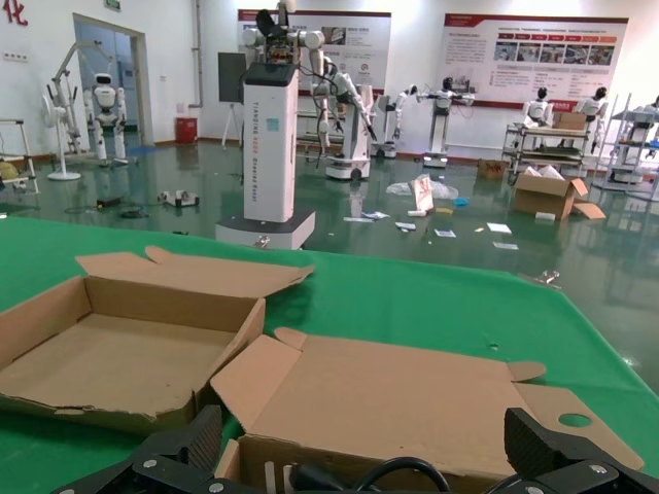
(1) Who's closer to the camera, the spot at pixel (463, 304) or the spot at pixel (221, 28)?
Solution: the spot at pixel (463, 304)
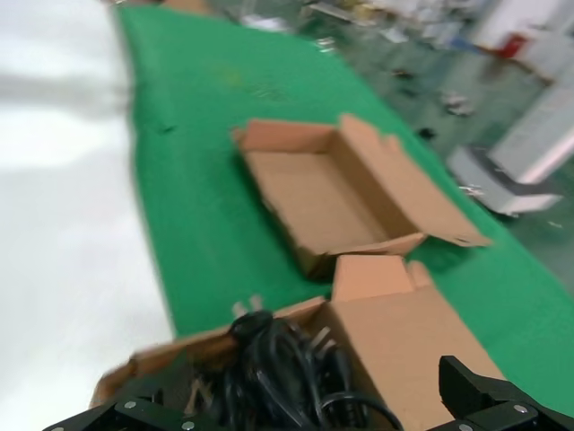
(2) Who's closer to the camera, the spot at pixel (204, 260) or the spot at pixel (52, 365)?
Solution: the spot at pixel (52, 365)
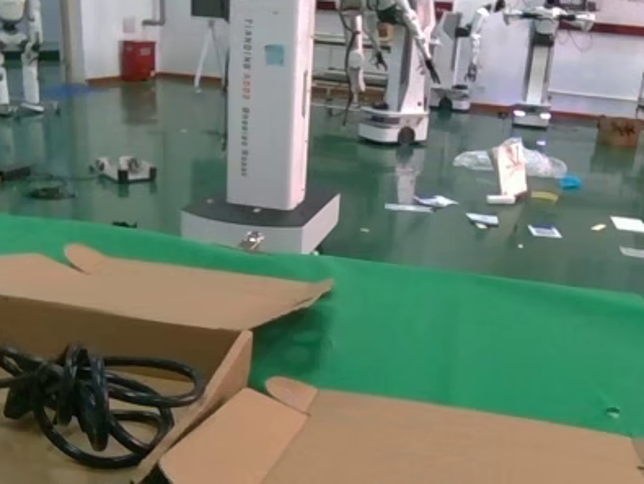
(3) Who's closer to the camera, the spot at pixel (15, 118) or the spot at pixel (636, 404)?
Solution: the spot at pixel (636, 404)
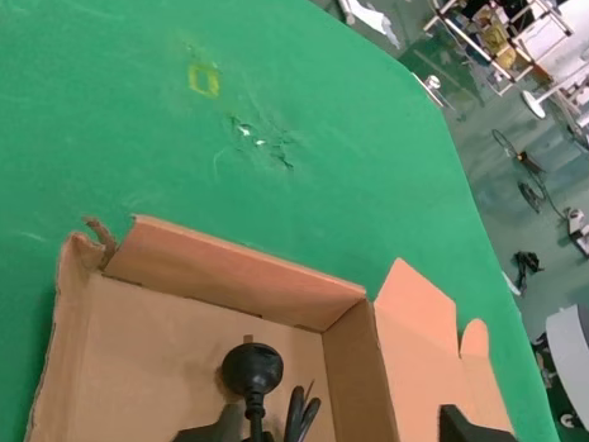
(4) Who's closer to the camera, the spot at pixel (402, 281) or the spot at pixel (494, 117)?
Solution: the spot at pixel (402, 281)
